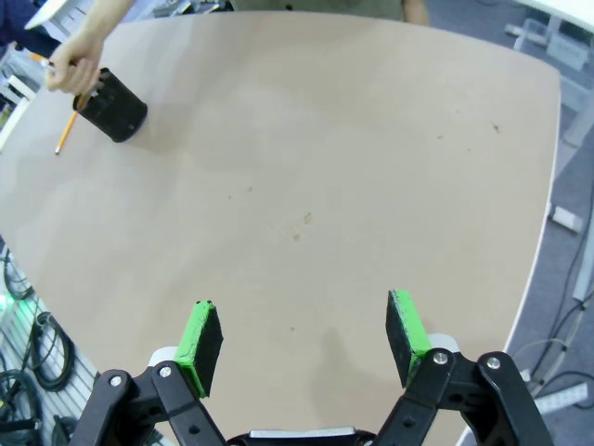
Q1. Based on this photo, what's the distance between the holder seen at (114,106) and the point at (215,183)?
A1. 215 millimetres

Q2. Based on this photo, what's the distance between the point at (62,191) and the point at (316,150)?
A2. 458 millimetres

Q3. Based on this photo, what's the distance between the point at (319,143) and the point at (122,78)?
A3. 456 millimetres

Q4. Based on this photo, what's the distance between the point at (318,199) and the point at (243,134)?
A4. 136 millimetres

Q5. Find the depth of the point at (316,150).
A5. 360 millimetres

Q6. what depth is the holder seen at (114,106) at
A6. 420 millimetres

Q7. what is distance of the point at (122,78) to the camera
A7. 549 millimetres

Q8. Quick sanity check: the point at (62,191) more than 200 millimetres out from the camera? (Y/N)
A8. Y

